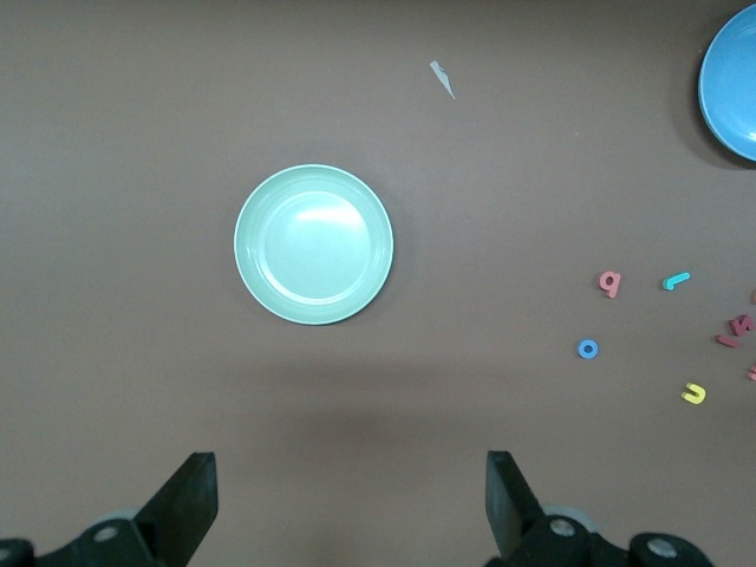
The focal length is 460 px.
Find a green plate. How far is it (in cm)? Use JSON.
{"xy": [313, 239], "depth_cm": 58.6}
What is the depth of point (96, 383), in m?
0.60
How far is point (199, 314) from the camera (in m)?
0.60
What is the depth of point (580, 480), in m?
0.61
